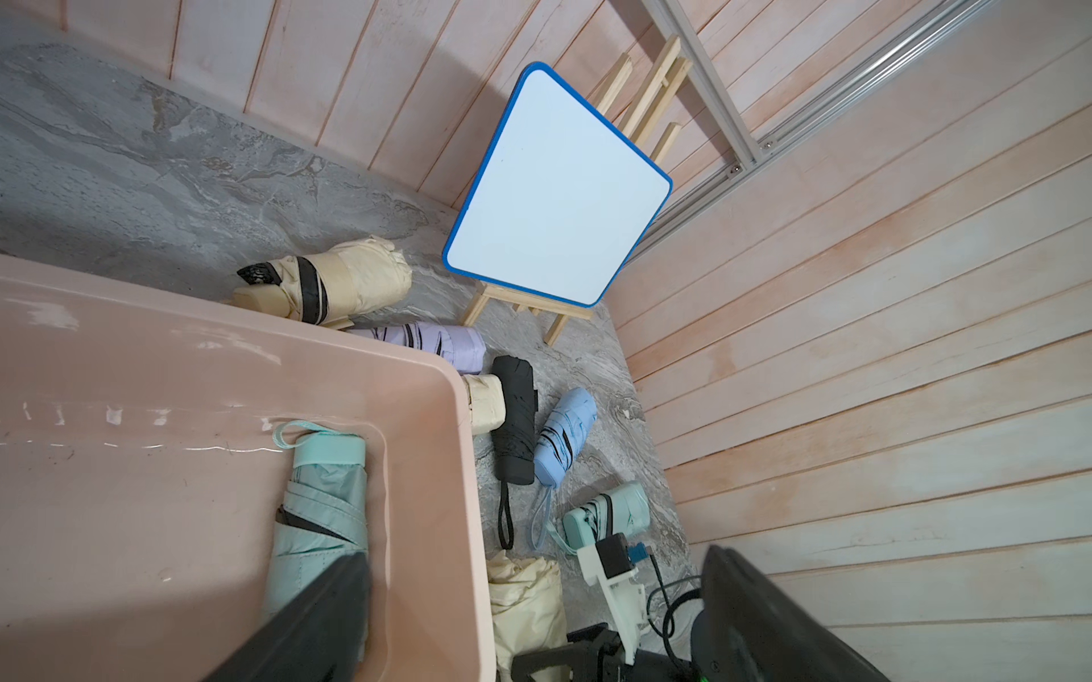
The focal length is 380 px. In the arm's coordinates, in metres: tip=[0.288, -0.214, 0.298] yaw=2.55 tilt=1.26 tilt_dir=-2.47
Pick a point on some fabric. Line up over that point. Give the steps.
Fabric: at (525, 581)
Where the gripper would land: (254, 634)
Offset right in the image ~ 0.189 m
Offset up in the image ~ 0.043 m
Image right, in the arm's axes = (cos(yaw), sin(yaw)) = (cos(2.55), sin(2.55)) = (-0.830, 0.558)
Image up, in the arm's axes = (-sin(yaw), cos(yaw)) = (-0.558, -0.830)
Move = offset right * image right + offset up * image up = 0.189 * (-0.830, 0.558) + 0.043 * (-0.558, -0.830) = (-0.181, 0.070) m
Goal = tip + move = (0.288, -0.214) + (-0.181, 0.070) = (0.107, -0.144) m
Length of the move = sqrt((-0.181)**2 + 0.070**2) = 0.194 m
Lined up already (within 0.02 m)? 0.194 >= 0.02, so no
